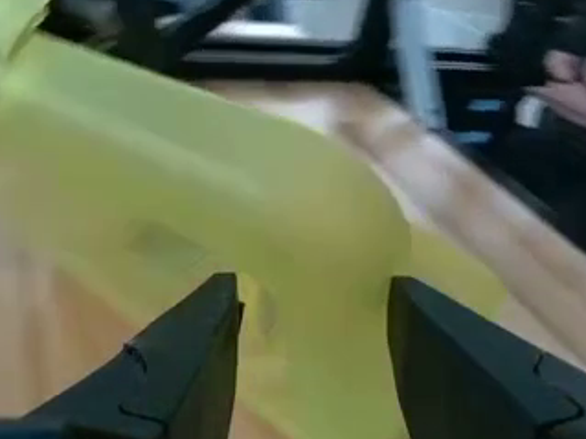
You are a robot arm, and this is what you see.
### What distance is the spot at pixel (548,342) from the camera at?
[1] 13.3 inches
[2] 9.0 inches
[1] 13.3 inches

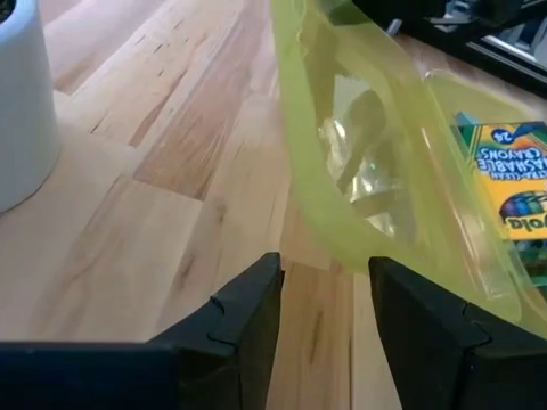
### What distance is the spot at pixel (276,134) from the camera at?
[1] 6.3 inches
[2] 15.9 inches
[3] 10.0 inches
[3] 10.0 inches

